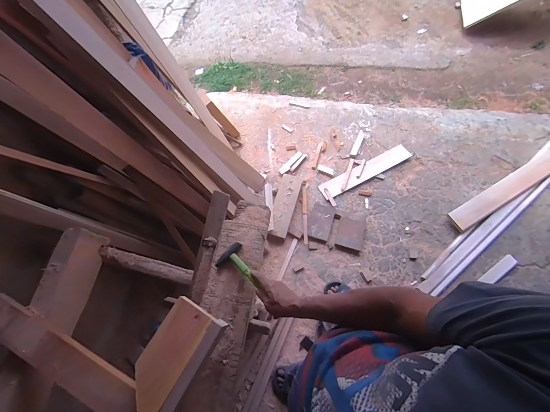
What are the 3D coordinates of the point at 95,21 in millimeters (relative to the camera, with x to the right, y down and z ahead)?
(-552, -567, 796)

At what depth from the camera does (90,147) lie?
801 mm

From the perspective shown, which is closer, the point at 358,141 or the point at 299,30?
the point at 358,141

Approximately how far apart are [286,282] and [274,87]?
4.842ft

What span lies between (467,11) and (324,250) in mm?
2251

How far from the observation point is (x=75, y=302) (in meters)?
0.745

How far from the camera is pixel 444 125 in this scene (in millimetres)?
1657

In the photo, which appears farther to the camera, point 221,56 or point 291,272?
point 221,56

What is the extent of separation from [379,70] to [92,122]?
199.8 cm

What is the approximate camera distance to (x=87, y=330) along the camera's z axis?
1.133m

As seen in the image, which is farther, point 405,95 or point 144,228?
point 405,95

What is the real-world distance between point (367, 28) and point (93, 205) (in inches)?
96.71

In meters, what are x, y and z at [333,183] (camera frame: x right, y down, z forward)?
(0.351, -0.135, 1.567)

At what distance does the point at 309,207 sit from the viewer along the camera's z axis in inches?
59.73

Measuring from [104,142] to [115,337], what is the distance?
0.967 m

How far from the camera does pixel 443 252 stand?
1.384 m

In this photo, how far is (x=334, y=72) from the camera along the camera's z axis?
6.607ft

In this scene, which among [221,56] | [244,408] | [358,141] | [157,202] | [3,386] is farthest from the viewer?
[221,56]

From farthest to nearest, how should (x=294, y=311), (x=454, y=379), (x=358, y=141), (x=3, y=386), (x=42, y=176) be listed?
(x=358, y=141) > (x=42, y=176) > (x=3, y=386) > (x=294, y=311) > (x=454, y=379)

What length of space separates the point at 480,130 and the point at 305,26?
163.3cm

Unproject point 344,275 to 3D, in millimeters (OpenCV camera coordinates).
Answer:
(372, 371, 1382)

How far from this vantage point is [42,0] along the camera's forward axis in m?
0.567

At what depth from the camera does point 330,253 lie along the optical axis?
1.427 meters
